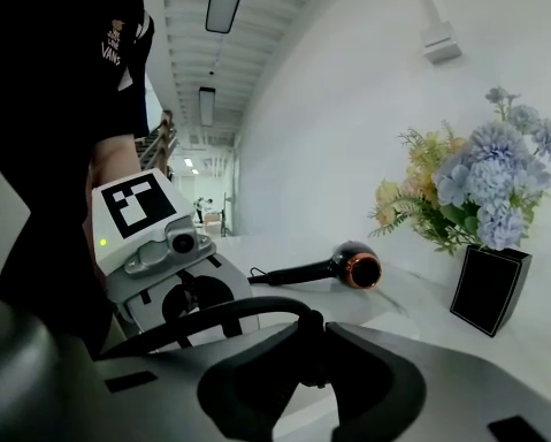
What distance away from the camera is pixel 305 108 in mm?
863

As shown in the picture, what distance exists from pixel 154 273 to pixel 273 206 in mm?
1224

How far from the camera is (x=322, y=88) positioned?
704 mm

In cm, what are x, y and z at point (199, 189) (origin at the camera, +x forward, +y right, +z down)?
(379.5, -167.3, -69.4)

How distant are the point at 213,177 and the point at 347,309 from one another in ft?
13.130

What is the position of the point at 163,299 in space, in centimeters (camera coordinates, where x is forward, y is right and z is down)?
(12.9, -9.5, 6.2)

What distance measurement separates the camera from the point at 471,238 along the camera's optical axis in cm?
15.7

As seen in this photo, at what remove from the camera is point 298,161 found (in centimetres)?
94.8

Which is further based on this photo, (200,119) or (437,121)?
(200,119)

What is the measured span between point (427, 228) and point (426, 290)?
172mm

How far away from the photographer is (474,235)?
0.109 metres

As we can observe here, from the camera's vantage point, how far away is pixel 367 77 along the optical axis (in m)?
0.446

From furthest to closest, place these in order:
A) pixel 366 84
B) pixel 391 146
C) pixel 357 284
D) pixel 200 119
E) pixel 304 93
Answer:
pixel 200 119
pixel 304 93
pixel 366 84
pixel 391 146
pixel 357 284

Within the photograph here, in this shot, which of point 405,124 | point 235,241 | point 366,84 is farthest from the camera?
point 235,241

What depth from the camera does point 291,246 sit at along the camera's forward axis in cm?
63.2

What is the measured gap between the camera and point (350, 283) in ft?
0.844

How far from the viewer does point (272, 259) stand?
1.664 feet

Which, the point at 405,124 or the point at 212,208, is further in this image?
the point at 212,208

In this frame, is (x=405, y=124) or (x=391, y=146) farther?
(x=391, y=146)

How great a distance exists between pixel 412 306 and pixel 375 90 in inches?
24.13

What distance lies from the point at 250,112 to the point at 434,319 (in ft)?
9.263

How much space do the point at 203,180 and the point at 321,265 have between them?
396.3cm

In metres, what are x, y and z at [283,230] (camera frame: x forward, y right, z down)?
(1.161, 0.052, 0.065)
